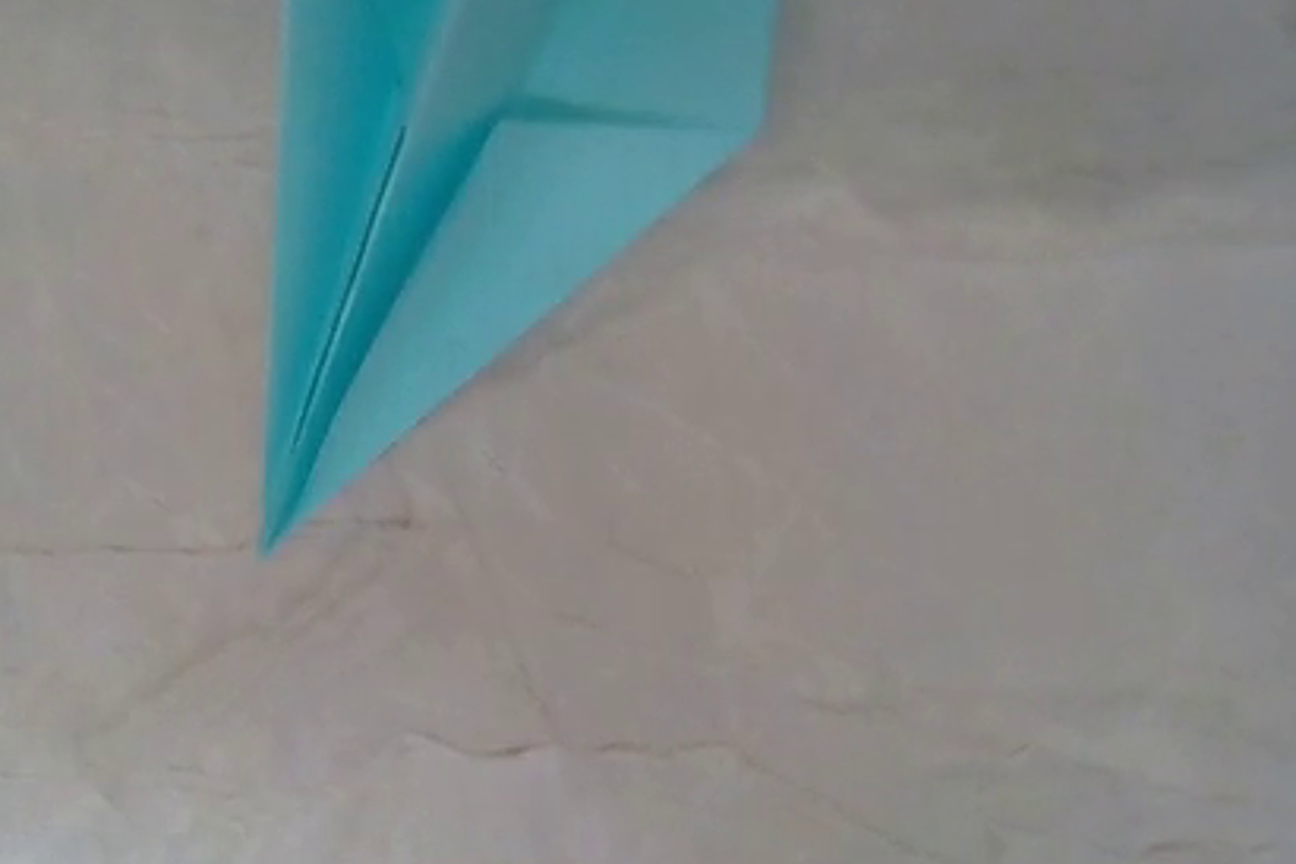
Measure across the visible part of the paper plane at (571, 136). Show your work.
Real size ≈ 9.7 cm
Edge pixels: (281, 123), (741, 145)
Size in the image = √((741 − 281)² + (145 − 123)²) = 461 px
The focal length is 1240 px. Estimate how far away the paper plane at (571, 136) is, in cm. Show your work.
Distance from the camera = focal length × real size / size in the image = 1240 × 9.7 / 461 = 26.1 cm
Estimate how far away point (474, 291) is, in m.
0.262
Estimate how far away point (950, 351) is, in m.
0.257
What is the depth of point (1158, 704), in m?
0.257
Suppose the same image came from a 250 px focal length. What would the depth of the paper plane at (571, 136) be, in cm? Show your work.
Distance from the camera = focal length × real size / size in the image = 250 × 9.7 / 461 = 5.3 cm
